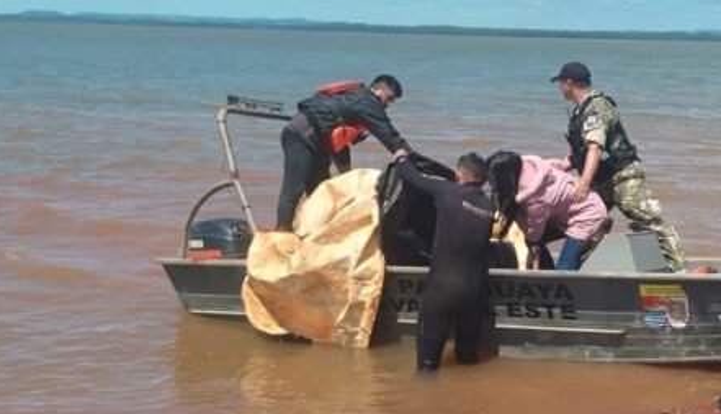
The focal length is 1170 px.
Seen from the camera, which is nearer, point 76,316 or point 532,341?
point 532,341

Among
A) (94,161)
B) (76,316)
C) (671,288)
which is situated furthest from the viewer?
(94,161)

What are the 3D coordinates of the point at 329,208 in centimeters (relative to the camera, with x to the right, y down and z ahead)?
(-19, 1, 718)

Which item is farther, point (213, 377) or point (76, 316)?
point (76, 316)

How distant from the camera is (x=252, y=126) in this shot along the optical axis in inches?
935

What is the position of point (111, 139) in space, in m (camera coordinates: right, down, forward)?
(-4.30, -1.16, 20.58)

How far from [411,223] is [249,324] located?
1.43 metres

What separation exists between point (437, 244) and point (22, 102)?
975 inches

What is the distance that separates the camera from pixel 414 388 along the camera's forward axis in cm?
663

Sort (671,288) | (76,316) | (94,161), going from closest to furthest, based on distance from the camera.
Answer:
(671,288), (76,316), (94,161)

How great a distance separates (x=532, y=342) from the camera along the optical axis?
6.95 metres

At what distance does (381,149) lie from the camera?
19.9 m

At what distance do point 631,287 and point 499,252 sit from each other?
3.15 ft

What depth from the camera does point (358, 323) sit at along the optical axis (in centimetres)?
723

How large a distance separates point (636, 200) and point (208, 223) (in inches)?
114

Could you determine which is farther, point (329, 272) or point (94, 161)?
point (94, 161)

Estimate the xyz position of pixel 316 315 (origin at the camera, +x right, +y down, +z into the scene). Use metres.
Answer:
(-0.27, 0.67, 7.37)

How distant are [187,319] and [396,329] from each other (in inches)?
66.6

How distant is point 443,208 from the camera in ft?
21.7

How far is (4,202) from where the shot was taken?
1365 centimetres

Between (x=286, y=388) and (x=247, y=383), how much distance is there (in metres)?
0.27

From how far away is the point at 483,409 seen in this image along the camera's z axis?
621 centimetres

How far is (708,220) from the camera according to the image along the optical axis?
12380mm
